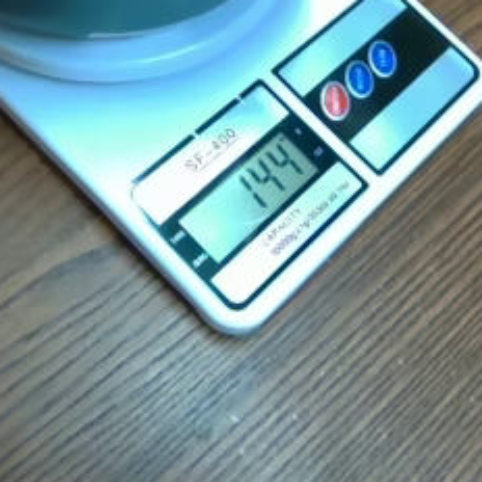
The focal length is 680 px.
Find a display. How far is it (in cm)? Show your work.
Position in the image: (271, 175)
Opposite edges: (226, 172), (269, 218)
Apparent size = √((269 - 226)² + (218 - 172)²) = 63 px
Physical size ≈ 2.1 cm
Distance = focal length · physical size / apparent size = 680 · 2.1 / 63 = 22.7 cm
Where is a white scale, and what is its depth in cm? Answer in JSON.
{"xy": [242, 123], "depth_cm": 24.1}
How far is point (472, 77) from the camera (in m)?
0.265
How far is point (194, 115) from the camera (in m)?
0.239
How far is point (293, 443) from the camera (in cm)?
21.4
